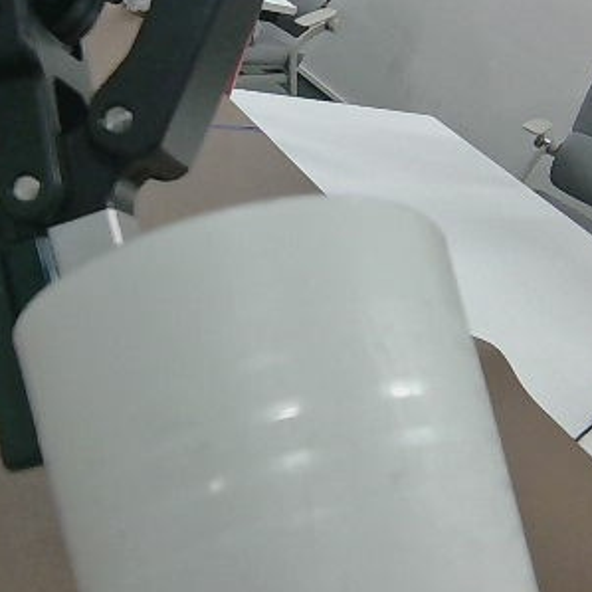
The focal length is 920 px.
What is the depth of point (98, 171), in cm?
16.6
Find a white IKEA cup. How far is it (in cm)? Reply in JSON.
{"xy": [274, 458], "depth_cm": 11.8}
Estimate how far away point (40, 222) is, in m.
0.166
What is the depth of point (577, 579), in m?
0.604
